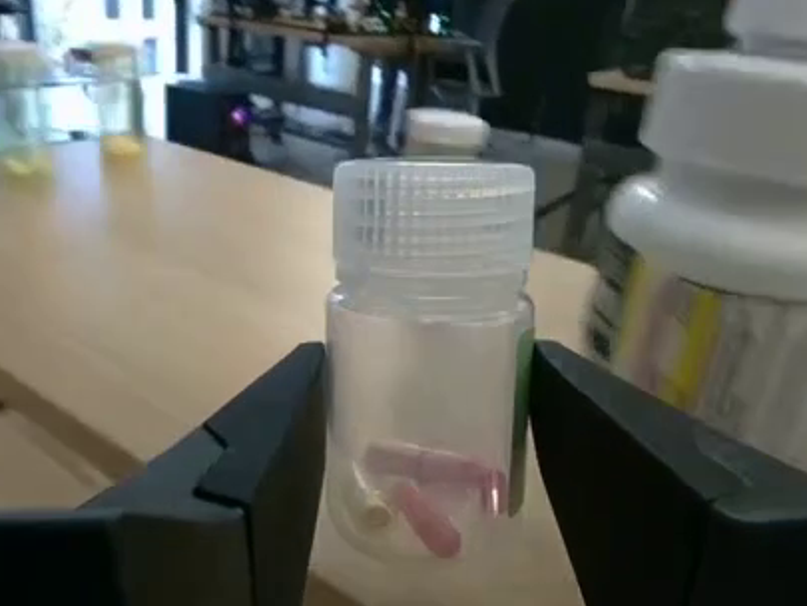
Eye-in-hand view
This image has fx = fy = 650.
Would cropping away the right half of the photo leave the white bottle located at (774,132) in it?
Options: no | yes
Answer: no
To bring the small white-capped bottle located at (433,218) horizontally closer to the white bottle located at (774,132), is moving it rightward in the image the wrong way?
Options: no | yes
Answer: no
